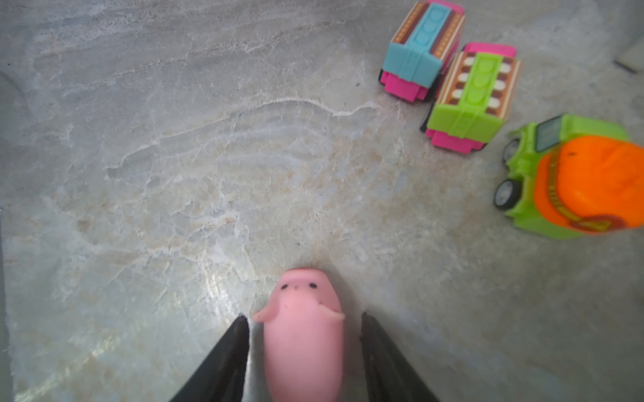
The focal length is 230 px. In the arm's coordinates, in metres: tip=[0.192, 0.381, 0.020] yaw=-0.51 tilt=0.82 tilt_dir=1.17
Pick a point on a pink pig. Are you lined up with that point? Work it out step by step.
Pink pig: pixel (303, 317)
Where the gripper would land if it went straight down: (302, 329)
Offset right in the picture ≈ 0.002 m
Offset up in the picture ≈ 0.006 m
Picture right, in the arm's axes = (cos(yaw), sin(yaw)) = (cos(-0.51), sin(-0.51)) = (0.873, -0.488)
Picture up, in the arm's axes = (-sin(yaw), cos(yaw)) = (0.488, 0.873)
Move = offset right × picture right + offset up × picture up = 0.002 × (0.873, -0.488) + 0.006 × (0.488, 0.873) = (0.005, 0.004) m
New position = tip + move = (0.192, 0.381) + (0.005, 0.004) = (0.197, 0.385) m
Distance to move = √(0.005² + 0.004²) = 0.006 m
Lined up (within 0.02 m)? 0.006 < 0.02, so yes
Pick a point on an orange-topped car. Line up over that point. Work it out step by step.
Orange-topped car: pixel (571, 191)
Where the gripper would land if it went straight down: (302, 329)
Offset right in the picture ≈ 0.092 m
Offset up in the picture ≈ 0.042 m
Picture right, in the arm's axes = (cos(yaw), sin(yaw)) = (cos(-0.51), sin(-0.51)) = (0.873, -0.488)
Picture up, in the arm's axes = (-sin(yaw), cos(yaw)) = (0.488, 0.873)
Move = offset right × picture right + offset up × picture up = 0.092 × (0.873, -0.488) + 0.042 × (0.488, 0.873) = (0.101, -0.008) m
New position = tip + move = (0.192, 0.381) + (0.101, -0.008) = (0.293, 0.373) m
Distance to move = √(0.101² + (-0.008)²) = 0.101 m
Lined up before moving (within 0.02 m)? 0.101 ≥ 0.02, so no
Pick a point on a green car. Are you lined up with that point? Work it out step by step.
Green car: pixel (535, 141)
Where the gripper would land if it went straight down: (302, 329)
Offset right in the picture ≈ 0.102 m
Offset up in the picture ≈ 0.070 m
Picture right, in the arm's axes = (cos(yaw), sin(yaw)) = (cos(-0.51), sin(-0.51)) = (0.873, -0.488)
Picture up, in the arm's axes = (-sin(yaw), cos(yaw)) = (0.488, 0.873)
Move = offset right × picture right + offset up × picture up = 0.102 × (0.873, -0.488) + 0.070 × (0.488, 0.873) = (0.123, 0.011) m
New position = tip + move = (0.192, 0.381) + (0.123, 0.011) = (0.315, 0.392) m
Distance to move = √(0.123² + 0.011²) = 0.123 m
Lined up (within 0.02 m)? 0.123 ≥ 0.02, so no
